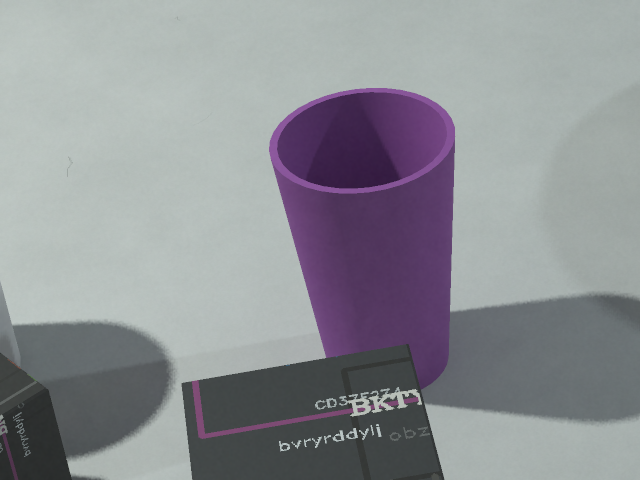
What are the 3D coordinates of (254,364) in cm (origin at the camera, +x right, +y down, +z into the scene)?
(-2.6, 5.0, 78.4)

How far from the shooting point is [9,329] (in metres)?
0.779

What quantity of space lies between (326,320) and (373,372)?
0.582 ft

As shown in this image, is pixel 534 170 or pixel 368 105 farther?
pixel 534 170

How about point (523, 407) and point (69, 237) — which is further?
point (69, 237)

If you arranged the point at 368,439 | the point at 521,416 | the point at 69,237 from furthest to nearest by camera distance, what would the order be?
the point at 69,237
the point at 521,416
the point at 368,439

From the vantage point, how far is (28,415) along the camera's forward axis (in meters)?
0.669

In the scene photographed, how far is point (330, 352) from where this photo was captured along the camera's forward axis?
75.8cm

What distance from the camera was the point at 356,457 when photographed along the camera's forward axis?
0.539m

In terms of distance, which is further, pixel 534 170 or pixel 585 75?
pixel 585 75

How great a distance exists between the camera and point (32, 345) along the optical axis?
810 millimetres

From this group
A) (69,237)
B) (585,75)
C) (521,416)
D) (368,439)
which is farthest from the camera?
(585,75)

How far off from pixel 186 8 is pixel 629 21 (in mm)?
228

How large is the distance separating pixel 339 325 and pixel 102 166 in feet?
0.698

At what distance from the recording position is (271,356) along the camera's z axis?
787 mm

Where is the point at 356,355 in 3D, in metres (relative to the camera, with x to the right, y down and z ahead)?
(0.011, 0.034, 0.574)

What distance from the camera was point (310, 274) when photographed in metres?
0.732

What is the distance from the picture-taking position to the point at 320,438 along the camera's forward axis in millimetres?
547

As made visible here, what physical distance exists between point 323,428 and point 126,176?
372mm

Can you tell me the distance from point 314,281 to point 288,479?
0.203 m

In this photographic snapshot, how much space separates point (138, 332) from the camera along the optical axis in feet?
2.655

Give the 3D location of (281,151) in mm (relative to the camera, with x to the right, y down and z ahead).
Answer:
(-14, -33, 725)

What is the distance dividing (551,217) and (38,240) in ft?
0.738
